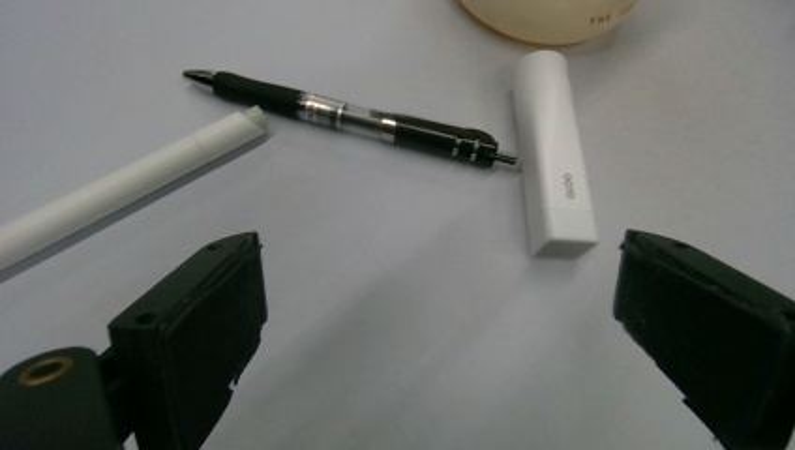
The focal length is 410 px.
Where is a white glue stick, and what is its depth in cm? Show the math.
Pixel: (561, 224)
Endpoints: (521, 158), (579, 151)
Apparent size = √((579 - 521)² + (158 - 151)²) = 58 px
Actual size ≈ 2.2 cm
Depth = focal length × actual size / apparent size = 410 × 2.2 / 58 = 15.6 cm
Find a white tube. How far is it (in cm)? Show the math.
Pixel: (36, 229)
Endpoints: (120, 169), (135, 199)
Apparent size = √((135 - 120)² + (199 - 169)²) = 34 px
Actual size ≈ 1.2 cm
Depth = focal length × actual size / apparent size = 410 × 1.2 / 34 = 14.5 cm
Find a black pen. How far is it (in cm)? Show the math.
Pixel: (465, 145)
Endpoints: (184, 72), (516, 158)
Apparent size = √((516 - 184)² + (158 - 72)²) = 343 px
Actual size ≈ 14.8 cm
Depth = focal length × actual size / apparent size = 410 × 14.8 / 343 = 17.7 cm
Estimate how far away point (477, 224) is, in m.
0.16
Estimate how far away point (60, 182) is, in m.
0.16
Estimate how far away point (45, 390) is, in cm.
5.3
